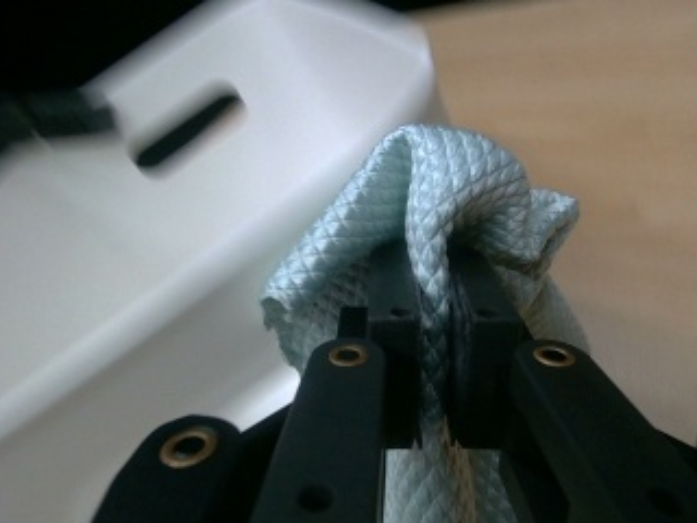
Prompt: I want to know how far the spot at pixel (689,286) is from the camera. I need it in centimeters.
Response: 18.7 cm

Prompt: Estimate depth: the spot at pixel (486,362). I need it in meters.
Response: 0.075 m

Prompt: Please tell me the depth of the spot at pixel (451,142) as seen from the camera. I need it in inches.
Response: 3.7 in

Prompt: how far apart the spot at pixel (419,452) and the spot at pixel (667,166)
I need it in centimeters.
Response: 22.4 cm

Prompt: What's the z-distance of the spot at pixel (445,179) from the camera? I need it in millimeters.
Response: 92 mm

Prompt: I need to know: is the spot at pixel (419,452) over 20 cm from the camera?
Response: no

